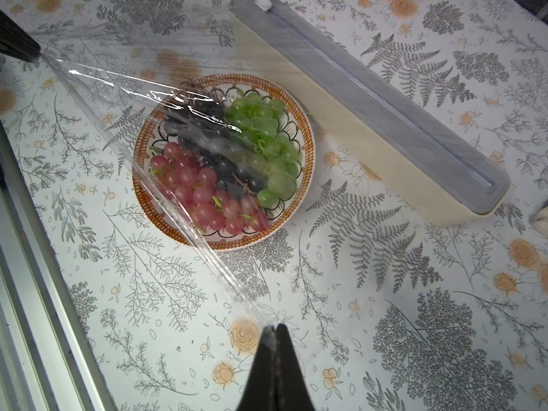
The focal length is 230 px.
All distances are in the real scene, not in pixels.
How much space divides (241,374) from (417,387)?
172 millimetres

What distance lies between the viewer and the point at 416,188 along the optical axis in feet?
0.804

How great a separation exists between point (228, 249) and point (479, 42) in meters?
0.437

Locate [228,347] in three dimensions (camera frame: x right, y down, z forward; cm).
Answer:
(-4.7, 13.8, 23.7)

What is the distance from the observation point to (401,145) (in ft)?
0.767

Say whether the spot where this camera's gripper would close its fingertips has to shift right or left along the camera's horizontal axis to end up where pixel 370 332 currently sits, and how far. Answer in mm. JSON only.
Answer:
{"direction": "right", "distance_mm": 100}

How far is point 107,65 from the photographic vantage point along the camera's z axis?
0.344 meters

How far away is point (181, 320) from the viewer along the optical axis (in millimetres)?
246

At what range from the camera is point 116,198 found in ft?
0.940

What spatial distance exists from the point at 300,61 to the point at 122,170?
0.256 metres

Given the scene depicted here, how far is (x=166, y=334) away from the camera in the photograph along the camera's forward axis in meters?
0.242

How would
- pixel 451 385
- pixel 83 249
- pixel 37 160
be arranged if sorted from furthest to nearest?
pixel 37 160, pixel 83 249, pixel 451 385

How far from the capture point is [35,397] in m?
0.232

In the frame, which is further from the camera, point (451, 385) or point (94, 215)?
point (94, 215)

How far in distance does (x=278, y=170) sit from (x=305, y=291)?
125 millimetres

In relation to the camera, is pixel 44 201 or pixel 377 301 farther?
pixel 44 201

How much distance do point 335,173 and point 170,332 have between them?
252mm

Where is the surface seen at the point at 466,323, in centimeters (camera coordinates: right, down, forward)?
(19.8, 11.3, 23.6)

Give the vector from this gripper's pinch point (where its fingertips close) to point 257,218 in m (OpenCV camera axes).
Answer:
(-0.017, -0.039, 0.142)

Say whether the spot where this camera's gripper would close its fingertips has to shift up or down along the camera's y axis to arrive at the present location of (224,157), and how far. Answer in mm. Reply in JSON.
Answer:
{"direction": "up", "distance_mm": 101}

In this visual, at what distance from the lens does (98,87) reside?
1.095 feet

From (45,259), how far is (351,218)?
36.5cm

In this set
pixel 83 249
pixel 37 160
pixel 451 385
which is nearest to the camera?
pixel 451 385

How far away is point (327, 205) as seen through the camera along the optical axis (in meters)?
0.275

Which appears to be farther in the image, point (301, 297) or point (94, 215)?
point (94, 215)

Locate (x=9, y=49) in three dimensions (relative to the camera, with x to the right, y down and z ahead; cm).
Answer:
(-16.2, -8.9, 13.9)

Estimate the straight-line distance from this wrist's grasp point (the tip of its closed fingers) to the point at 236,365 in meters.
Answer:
0.175
